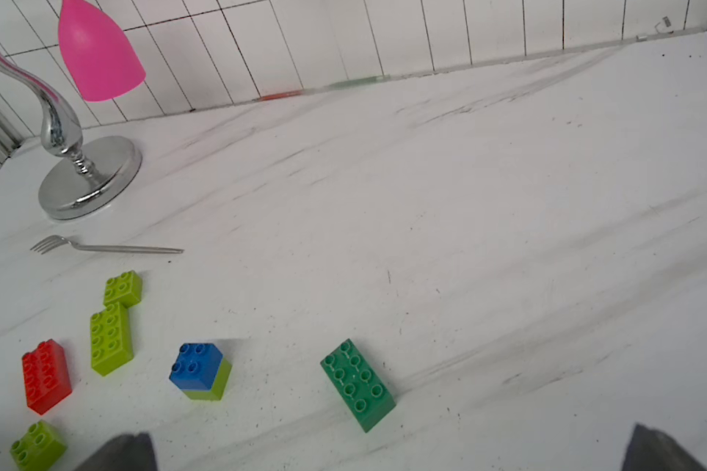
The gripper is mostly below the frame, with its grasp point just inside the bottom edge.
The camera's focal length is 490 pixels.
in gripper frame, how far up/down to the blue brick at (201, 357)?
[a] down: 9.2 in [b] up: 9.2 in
a
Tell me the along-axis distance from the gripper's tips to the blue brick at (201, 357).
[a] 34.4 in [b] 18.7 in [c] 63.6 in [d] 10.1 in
d
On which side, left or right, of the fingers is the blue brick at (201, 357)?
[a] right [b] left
b
